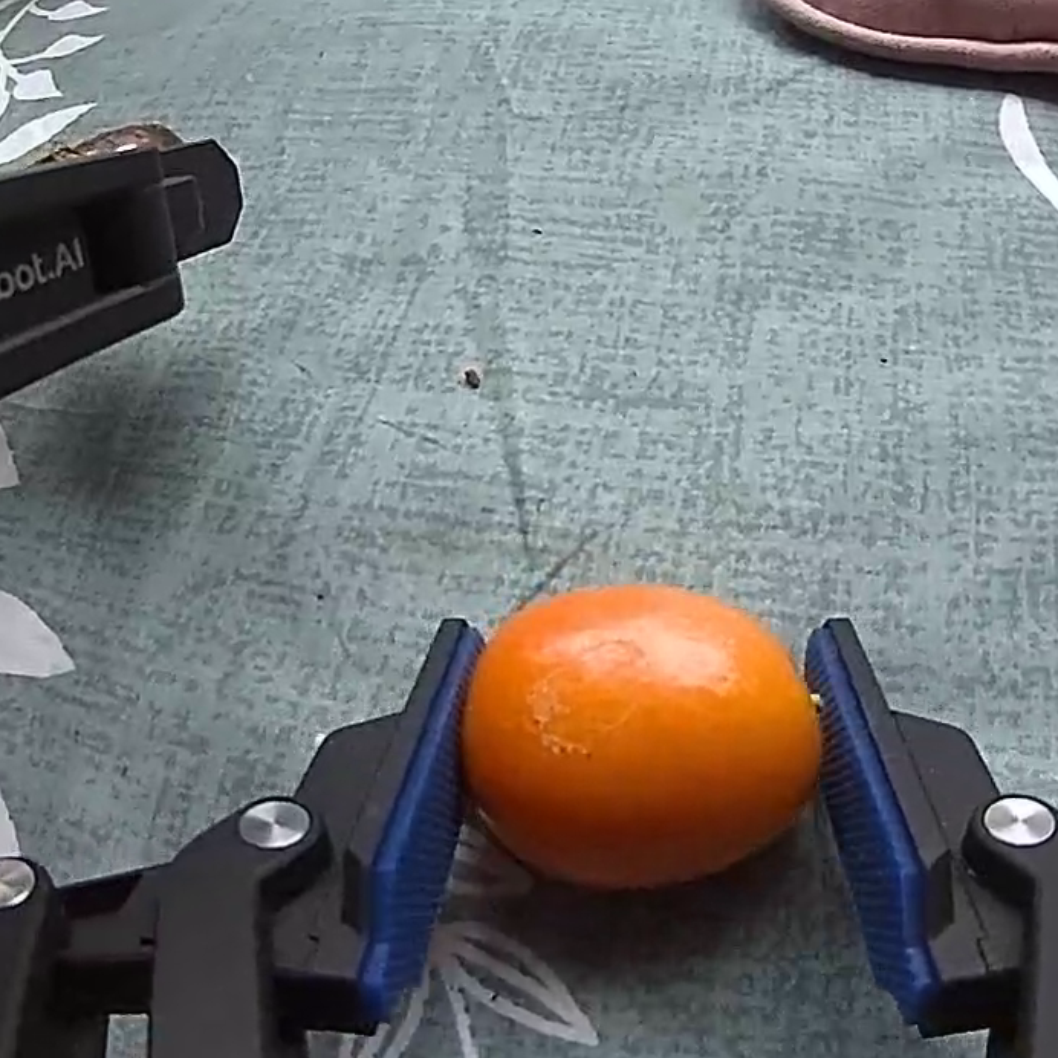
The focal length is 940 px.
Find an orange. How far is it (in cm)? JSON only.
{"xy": [641, 742], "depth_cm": 9.3}
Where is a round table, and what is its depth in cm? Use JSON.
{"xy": [650, 268], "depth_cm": 17.6}
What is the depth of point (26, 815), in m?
0.114
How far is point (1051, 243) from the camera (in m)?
0.172
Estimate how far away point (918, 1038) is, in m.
0.092
